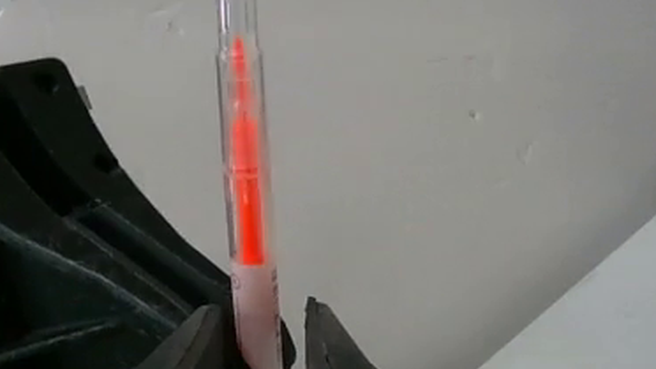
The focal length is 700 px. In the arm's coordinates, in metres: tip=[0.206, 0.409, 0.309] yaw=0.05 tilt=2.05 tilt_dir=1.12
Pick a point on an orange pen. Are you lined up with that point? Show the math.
Orange pen: pixel (240, 59)
Spot straight below the gripper: (264, 317)
Gap right in the image: about 0.034 m, after correcting for the viewing angle (in raw pixels, the point is left of the landing spot)
Gap up in the image: about -0.005 m, after correcting for the viewing angle (in raw pixels, the point is above the landing spot)
Image right, in the arm's axes = (cos(yaw), sin(yaw)) = (cos(0.05), sin(0.05)) = (0.999, 0.050)
Image up, in the arm's axes = (-sin(yaw), cos(yaw)) = (-0.050, 0.999)
Move = gap right * image right + gap up * image up = 0.034 * (0.999, 0.050) + (-0.005) * (-0.050, 0.999) = (0.034, -0.003) m
Goal = tip + move = (0.206, 0.409) + (0.034, -0.003) = (0.240, 0.406) m
Distance to move = sqrt(0.034^2 + (-0.003)^2) = 0.034 m
Lined up (within 0.02 m)? 0.034 >= 0.02, so no
